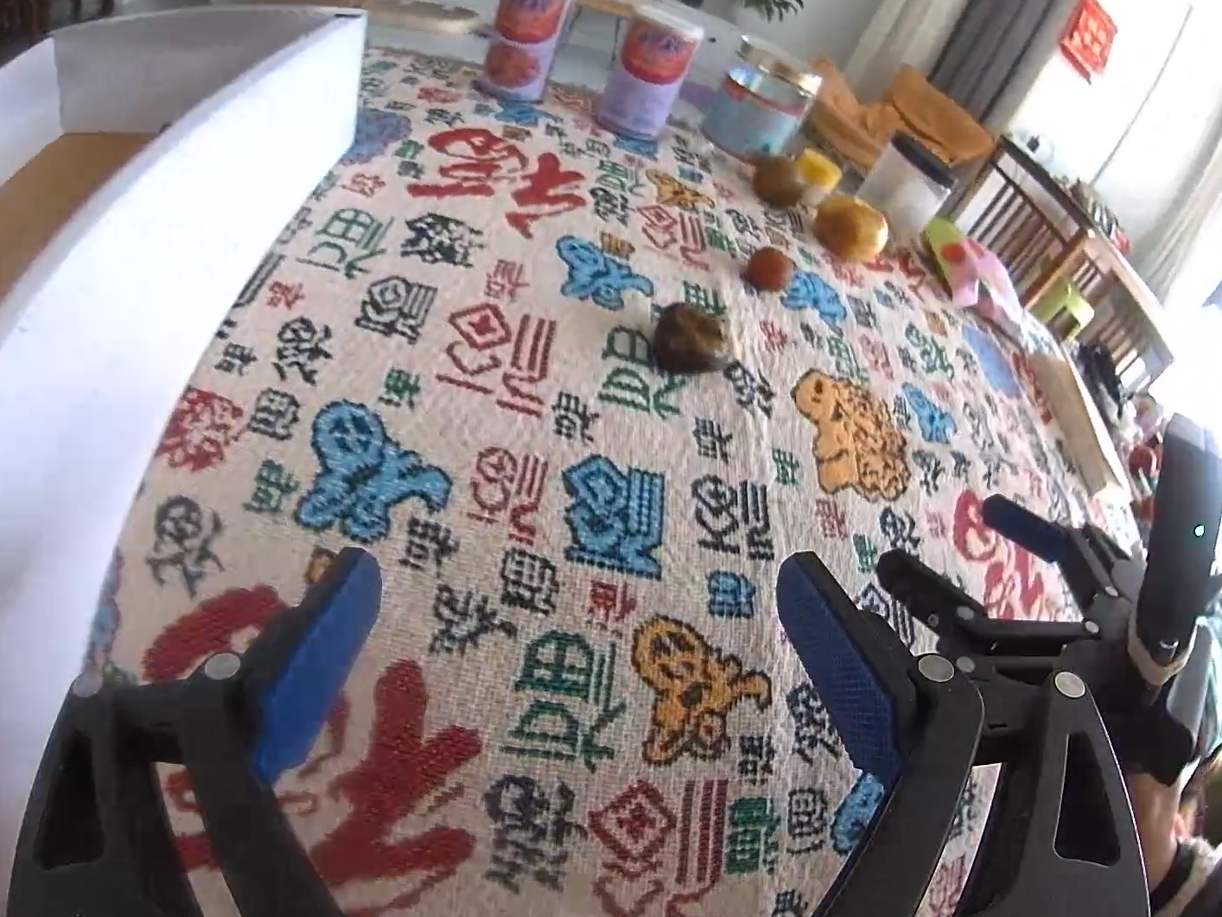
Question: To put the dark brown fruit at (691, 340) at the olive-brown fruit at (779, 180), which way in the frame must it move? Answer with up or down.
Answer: Up.

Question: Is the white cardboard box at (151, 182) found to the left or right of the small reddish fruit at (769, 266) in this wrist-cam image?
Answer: Left.

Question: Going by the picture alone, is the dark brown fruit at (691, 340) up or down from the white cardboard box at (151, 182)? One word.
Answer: Down.

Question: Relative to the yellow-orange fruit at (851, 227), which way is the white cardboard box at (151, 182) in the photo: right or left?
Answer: Left.

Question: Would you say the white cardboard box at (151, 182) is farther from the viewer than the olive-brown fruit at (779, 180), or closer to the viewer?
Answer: Closer.

